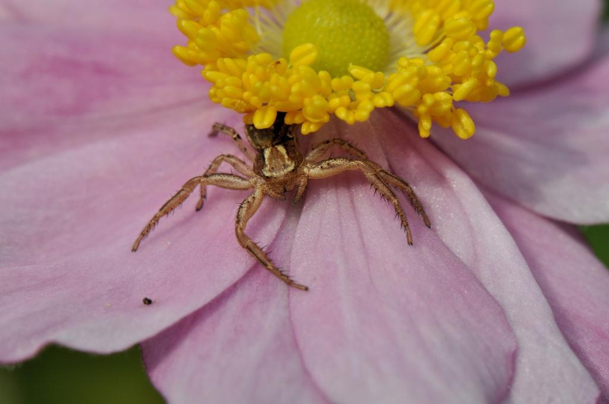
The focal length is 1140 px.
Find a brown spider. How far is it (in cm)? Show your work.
Location: (282, 179)
Opposite edges: (153, 216), (402, 179)
Apparent size = sqrt((402 - 153)^2 + (216 - 179)^2) = 252 px
Physical size ≈ 1.3 cm
Depth = focal length * physical size / apparent size = 1140 * 1.3 / 252 = 5.9 cm
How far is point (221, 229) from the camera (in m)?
0.059
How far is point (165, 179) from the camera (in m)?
0.062
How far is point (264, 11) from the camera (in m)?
0.068
